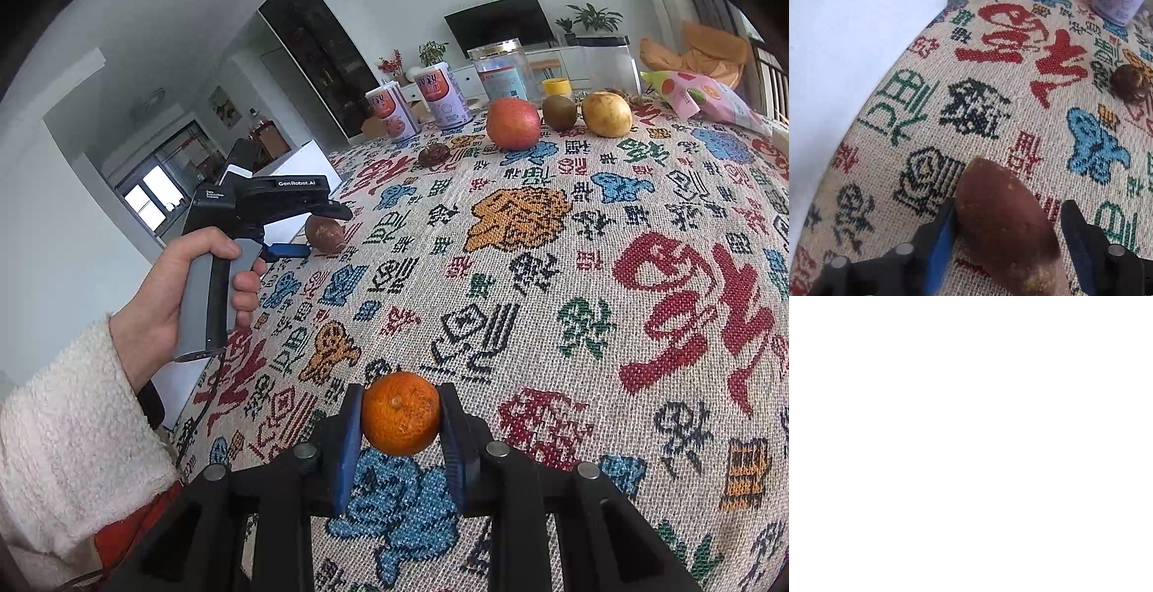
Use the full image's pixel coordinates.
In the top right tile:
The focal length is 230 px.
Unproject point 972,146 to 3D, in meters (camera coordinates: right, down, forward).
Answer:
(0.001, -0.001, 0.145)

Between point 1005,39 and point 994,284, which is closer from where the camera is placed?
point 994,284

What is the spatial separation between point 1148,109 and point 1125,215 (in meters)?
0.120

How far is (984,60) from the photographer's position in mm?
178

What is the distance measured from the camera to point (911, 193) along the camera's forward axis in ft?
0.424

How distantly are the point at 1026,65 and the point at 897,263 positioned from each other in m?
0.169

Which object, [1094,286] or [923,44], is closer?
[1094,286]

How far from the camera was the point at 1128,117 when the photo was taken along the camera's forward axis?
0.563ft

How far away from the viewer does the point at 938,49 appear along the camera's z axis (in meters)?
0.180

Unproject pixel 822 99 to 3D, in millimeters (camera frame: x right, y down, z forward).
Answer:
(-80, -24, 104)

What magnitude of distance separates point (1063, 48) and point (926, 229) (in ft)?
0.653

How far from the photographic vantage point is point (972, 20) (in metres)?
0.202

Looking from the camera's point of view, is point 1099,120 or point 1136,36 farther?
point 1136,36

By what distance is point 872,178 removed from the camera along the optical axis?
0.130 meters

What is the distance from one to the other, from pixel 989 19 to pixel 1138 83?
15.5 centimetres

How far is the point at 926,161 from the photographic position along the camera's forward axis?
138 mm

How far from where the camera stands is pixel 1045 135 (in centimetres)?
15.4
